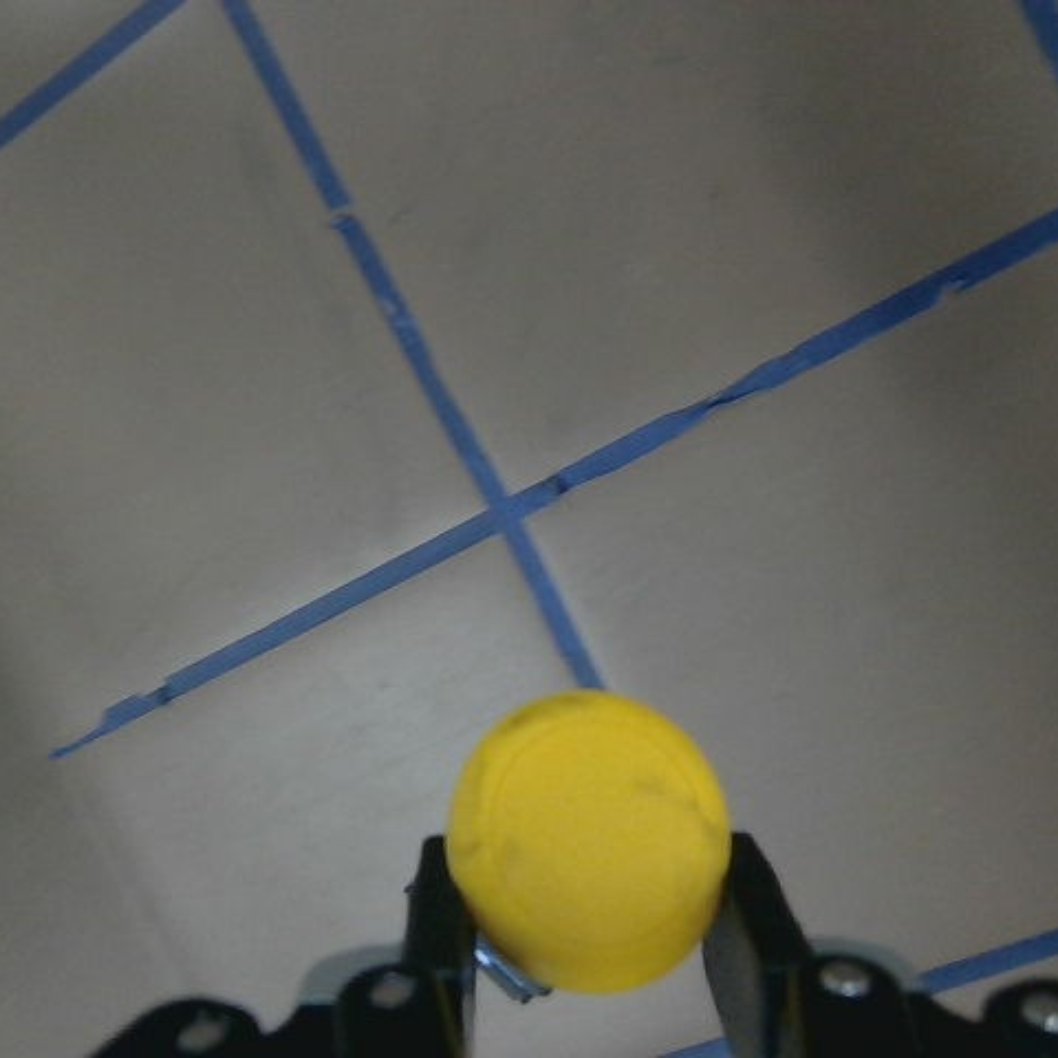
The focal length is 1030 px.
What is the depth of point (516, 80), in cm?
35.5
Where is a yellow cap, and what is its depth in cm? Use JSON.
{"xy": [587, 825], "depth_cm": 14.5}
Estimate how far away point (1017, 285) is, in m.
0.35
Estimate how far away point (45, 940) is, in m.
0.43
